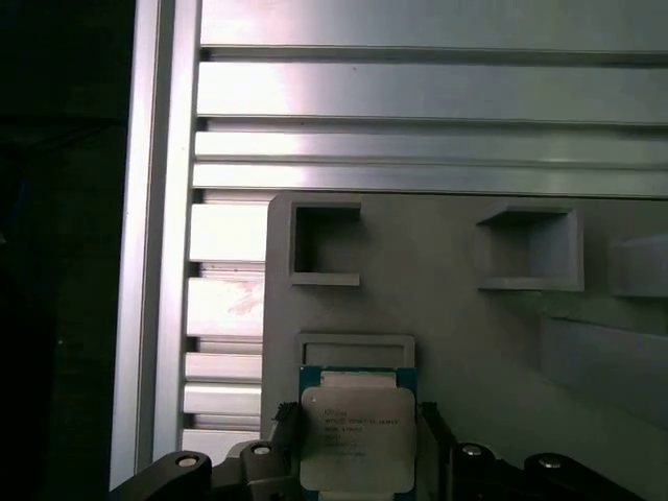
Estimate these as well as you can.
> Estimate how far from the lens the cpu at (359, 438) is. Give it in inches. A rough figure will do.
6
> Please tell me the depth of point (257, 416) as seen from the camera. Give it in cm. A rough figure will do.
22
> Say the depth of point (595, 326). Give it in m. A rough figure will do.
0.17
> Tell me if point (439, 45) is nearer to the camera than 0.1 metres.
No
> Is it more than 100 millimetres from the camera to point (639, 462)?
Yes
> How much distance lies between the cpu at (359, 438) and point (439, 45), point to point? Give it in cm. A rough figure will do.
20
